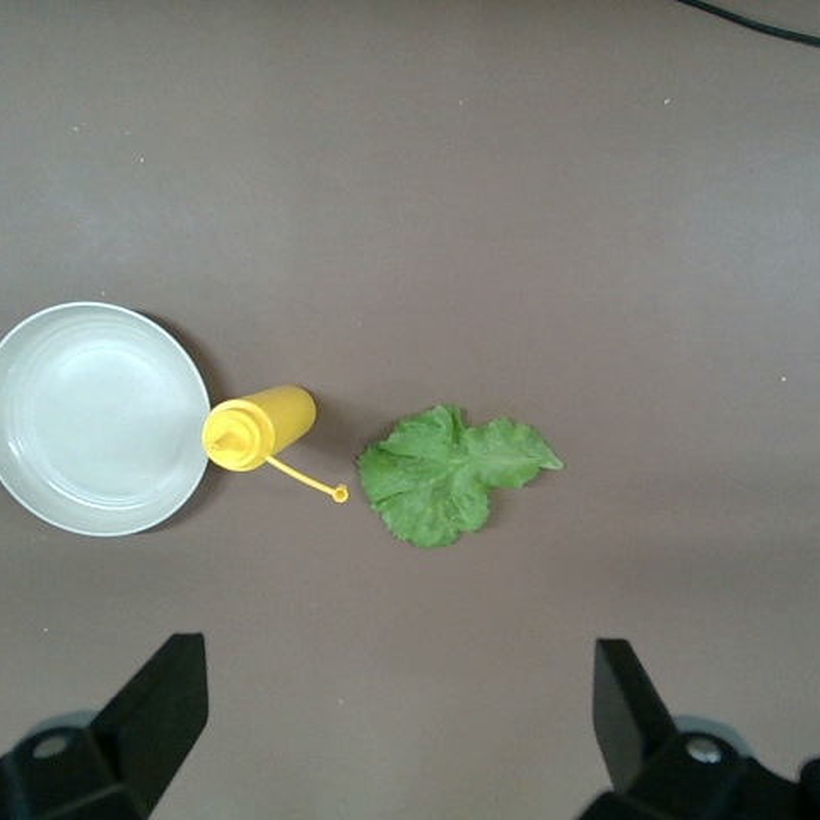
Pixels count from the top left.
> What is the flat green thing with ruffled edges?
It is a leaf that looks like lettuce.
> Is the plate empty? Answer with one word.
Yes
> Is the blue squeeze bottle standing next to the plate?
There is a squeeze bottle next to the plate, but it is yellow, not blue.
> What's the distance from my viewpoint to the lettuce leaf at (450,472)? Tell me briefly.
The z-distance from the camera to the lettuce leaf at (450,472) is 22.0 in.
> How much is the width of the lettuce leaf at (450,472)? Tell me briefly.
The breadth of the lettuce leaf at (450,472) is about 5.5 in.
